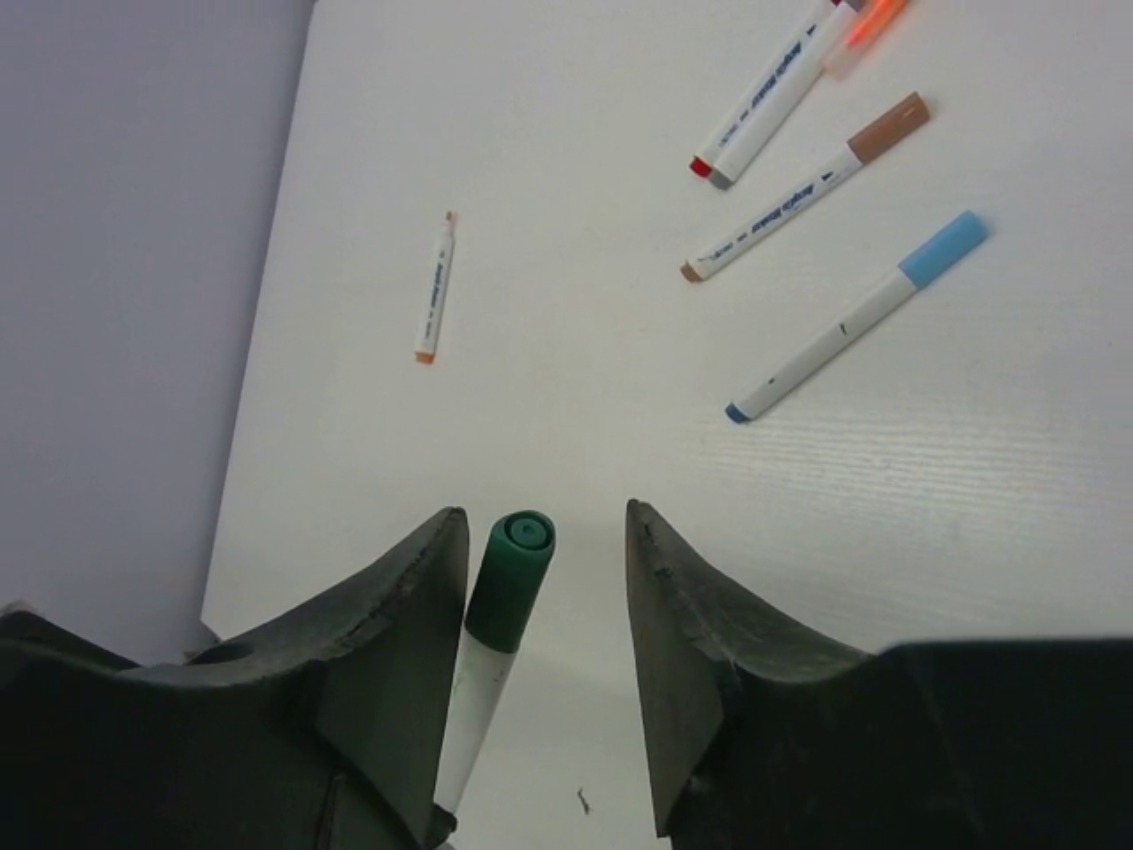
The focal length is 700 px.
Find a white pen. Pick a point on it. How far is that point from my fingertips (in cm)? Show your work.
Where the fingertips would meet: pixel (545, 520), depth: about 14.9 cm
White pen: pixel (949, 247), depth: about 25.7 cm
Forward = object depth - fingertip depth = 25.7 - 14.9 = 10.8 cm
Right of the fingertips: about 14.6 cm
Down from the fingertips: about -8.7 cm
Straight-line distance = sqrt(forward^2 + right^2 + down^2) = sqrt(10.8^2 + 14.6^2 + (-8.7)^2) = 20.1 cm
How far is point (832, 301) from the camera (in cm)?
29.3
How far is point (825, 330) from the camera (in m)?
0.287
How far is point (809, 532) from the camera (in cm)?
28.4
